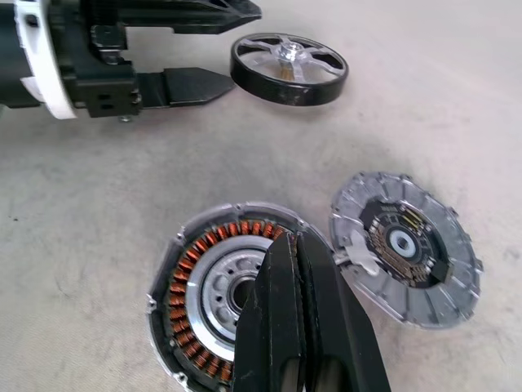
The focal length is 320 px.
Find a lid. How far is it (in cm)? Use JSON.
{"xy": [401, 244], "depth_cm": 16.9}
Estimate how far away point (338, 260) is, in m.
0.146
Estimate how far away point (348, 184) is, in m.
0.175
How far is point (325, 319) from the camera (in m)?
0.063
